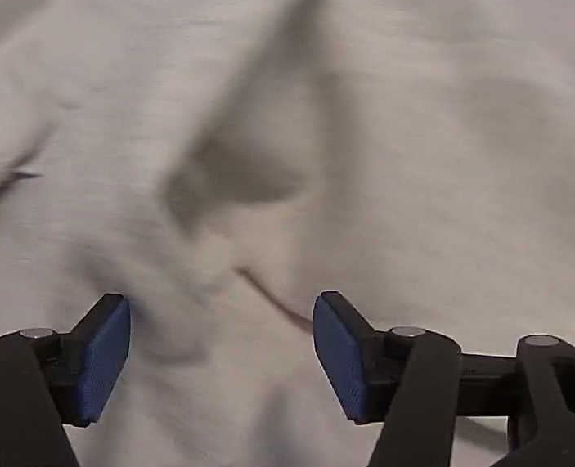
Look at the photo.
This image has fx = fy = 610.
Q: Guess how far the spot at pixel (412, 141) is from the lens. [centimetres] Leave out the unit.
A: 22.2
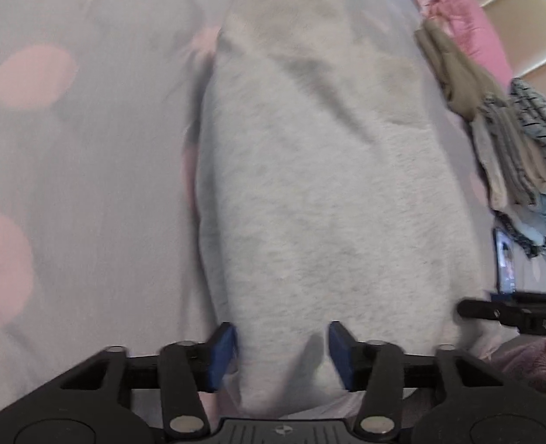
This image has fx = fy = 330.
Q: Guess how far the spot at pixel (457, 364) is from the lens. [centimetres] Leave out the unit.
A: 7.9
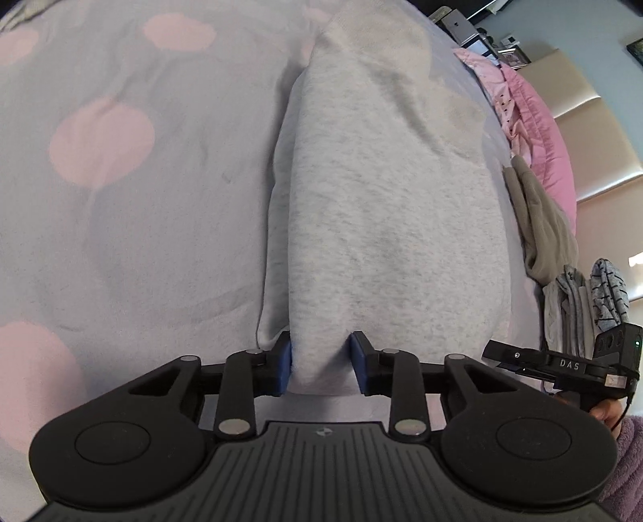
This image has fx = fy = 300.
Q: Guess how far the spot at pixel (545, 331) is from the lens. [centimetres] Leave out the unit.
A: 47.2
